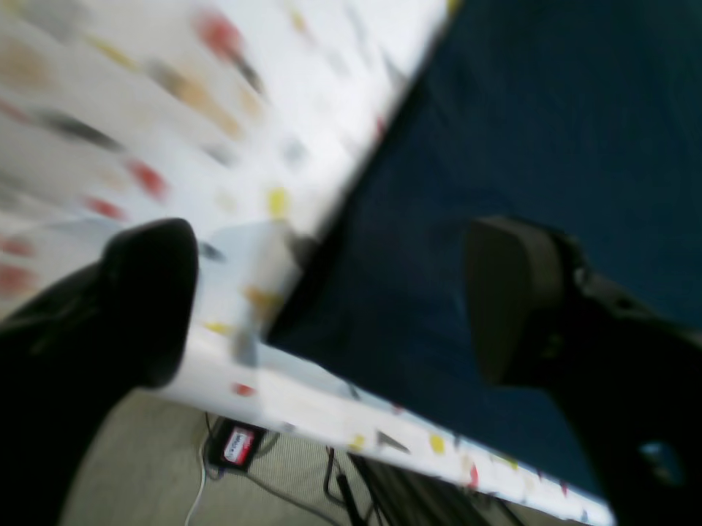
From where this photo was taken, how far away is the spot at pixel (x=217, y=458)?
0.920 m
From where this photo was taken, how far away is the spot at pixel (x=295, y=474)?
1.053 m
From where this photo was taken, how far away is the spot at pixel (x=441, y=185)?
0.196 m
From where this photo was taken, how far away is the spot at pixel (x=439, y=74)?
0.183 m
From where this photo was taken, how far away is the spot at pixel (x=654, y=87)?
0.237 m
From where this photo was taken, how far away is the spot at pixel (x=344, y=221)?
0.181 m
